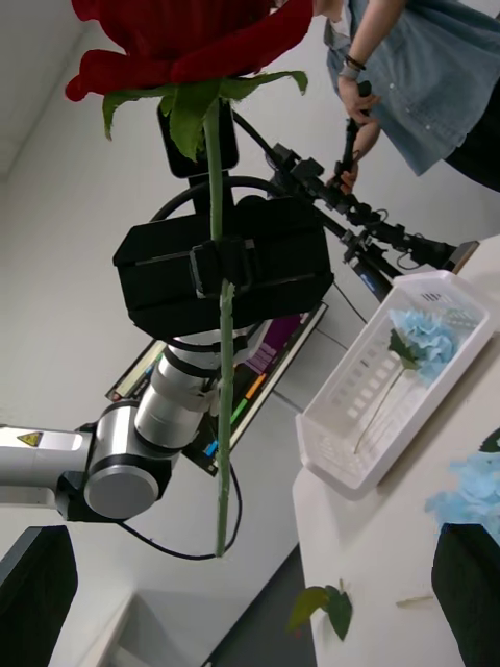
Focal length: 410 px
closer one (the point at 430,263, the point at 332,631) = point at 332,631
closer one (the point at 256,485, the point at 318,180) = point at 318,180
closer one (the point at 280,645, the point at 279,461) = point at 280,645
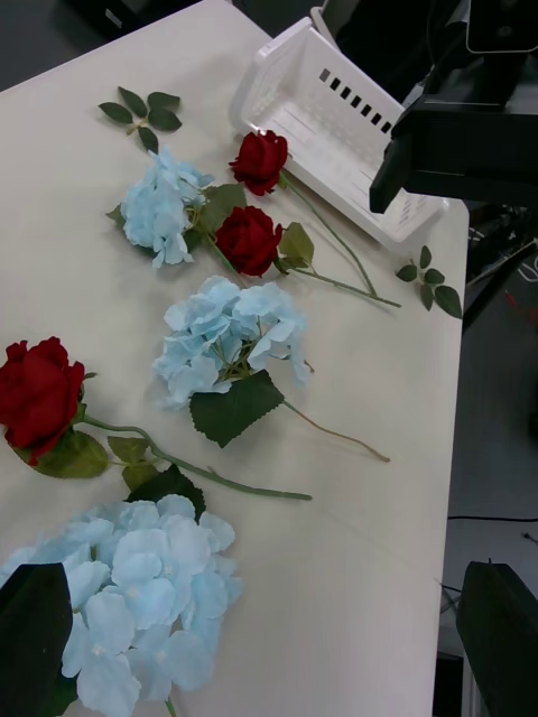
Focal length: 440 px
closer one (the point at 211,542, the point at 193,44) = point at 211,542
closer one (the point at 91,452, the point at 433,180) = point at 433,180
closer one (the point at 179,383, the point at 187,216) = point at 179,383
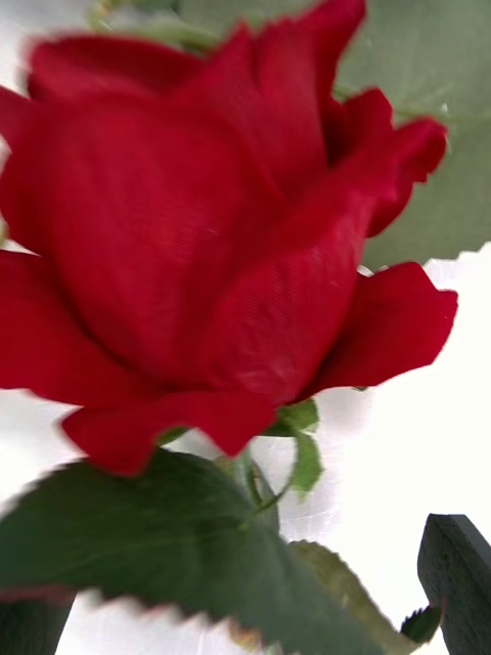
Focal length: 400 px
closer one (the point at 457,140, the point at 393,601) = point at 457,140
